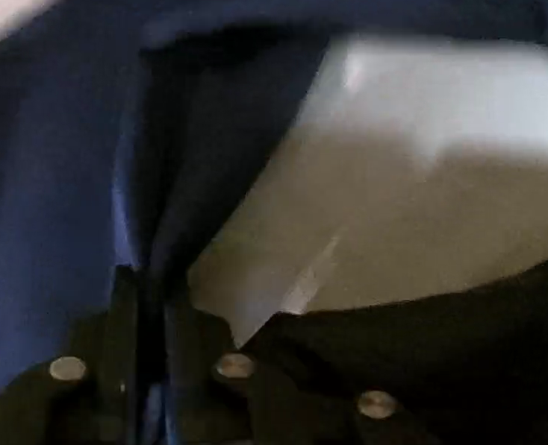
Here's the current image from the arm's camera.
- Depth to the point at [45, 15], please. Answer in cm. Roughly is fine.
- 16 centimetres
- Looking at this photo, what's the depth of the point at [437, 85] in cm? Roughly is fine.
- 16 centimetres
- Between the point at [373, 57] and the point at [45, 15], how far is it in cm? Roughly is fine.
- 14 centimetres
- How much is the distance from the point at [64, 243] to the point at [99, 163] in cm? Roughly is fine.
- 3 centimetres
- The point at [373, 57] is how far from the camera in cm? Roughly is fine.
- 17 centimetres
